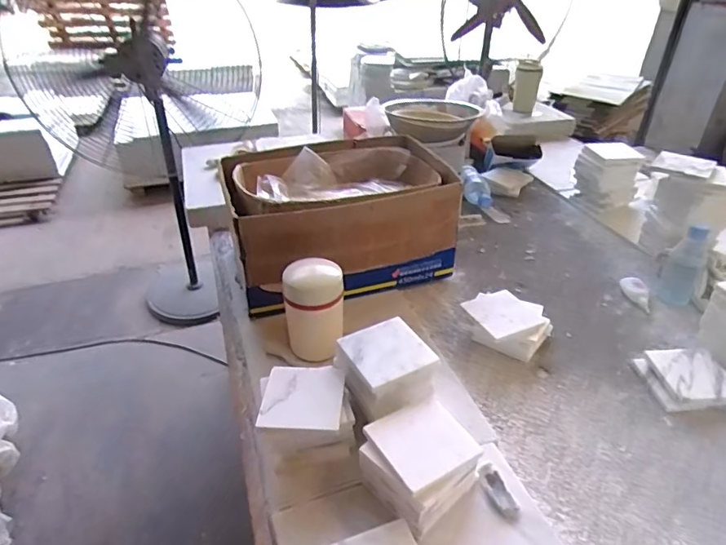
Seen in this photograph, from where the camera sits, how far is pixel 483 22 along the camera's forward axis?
217.3 centimetres

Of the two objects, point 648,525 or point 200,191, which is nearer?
point 648,525

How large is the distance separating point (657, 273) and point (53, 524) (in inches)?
67.67

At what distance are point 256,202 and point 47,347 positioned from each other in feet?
5.45

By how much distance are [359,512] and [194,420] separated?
1.35 m

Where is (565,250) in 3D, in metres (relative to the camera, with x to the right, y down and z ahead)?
(0.450, -0.048, 1.126)

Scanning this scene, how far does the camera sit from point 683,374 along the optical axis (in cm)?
77.7

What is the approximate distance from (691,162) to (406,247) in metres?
0.60

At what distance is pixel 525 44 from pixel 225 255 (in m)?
1.81

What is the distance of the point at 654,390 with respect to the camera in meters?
0.78

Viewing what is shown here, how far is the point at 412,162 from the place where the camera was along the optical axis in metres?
1.07

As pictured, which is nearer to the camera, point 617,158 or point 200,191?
point 617,158

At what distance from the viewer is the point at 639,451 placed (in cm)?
69.0

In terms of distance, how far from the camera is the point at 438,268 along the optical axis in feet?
3.30

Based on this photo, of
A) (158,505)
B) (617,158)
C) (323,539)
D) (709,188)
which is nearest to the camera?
(323,539)

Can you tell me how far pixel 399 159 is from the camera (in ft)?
3.58

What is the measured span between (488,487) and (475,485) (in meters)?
0.02

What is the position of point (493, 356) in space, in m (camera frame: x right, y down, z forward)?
(0.218, 0.141, 0.845)

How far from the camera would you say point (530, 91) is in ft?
5.74

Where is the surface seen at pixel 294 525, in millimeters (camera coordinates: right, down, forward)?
(-80, 294, 591)

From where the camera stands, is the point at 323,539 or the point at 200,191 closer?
the point at 323,539

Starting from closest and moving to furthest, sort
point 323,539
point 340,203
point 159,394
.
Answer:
point 323,539 → point 340,203 → point 159,394

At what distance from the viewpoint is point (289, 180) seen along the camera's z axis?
1.04 meters
